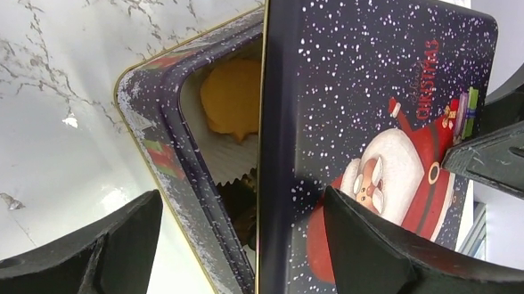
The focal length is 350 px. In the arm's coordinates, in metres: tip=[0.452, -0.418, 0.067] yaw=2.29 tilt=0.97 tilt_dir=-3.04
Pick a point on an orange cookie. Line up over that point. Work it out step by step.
Orange cookie: pixel (240, 117)
Going straight down, the gripper lands at: (240, 197)
Offset right in the image ≈ 0.014 m
Offset up in the image ≈ 0.033 m
Image right, in the arm's axes = (cos(yaw), sin(yaw)) = (cos(2.29), sin(2.29)) = (-0.659, 0.752)
Image up, in the arm's axes = (-sin(yaw), cos(yaw)) = (-0.752, -0.659)
Move = offset right × image right + offset up × image up = 0.014 × (-0.659, 0.752) + 0.033 × (-0.752, -0.659) = (-0.034, -0.011) m
Goal = tip + move = (0.452, -0.418) + (-0.034, -0.011) = (0.418, -0.429) m
Length of the move = √((-0.034)² + (-0.011)²) = 0.036 m
Already lined up (within 0.02 m)? 0.036 ≥ 0.02, so no
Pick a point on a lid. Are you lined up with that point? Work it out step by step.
Lid: pixel (372, 63)
Going straight down, the gripper lands at: (240, 197)
Offset right in the image ≈ 0.051 m
Offset up in the image ≈ 0.057 m
Image right, in the arm's axes = (cos(yaw), sin(yaw)) = (cos(2.29), sin(2.29)) = (-0.659, 0.752)
Image up, in the arm's axes = (-sin(yaw), cos(yaw)) = (-0.752, -0.659)
Move = offset right × image right + offset up × image up = 0.051 × (-0.659, 0.752) + 0.057 × (-0.752, -0.659) = (-0.076, 0.001) m
Goal = tip + move = (0.452, -0.418) + (-0.076, 0.001) = (0.376, -0.417) m
Length of the move = √((-0.076)² + 0.001²) = 0.076 m
Lined up (within 0.02 m)? 0.076 ≥ 0.02, so no
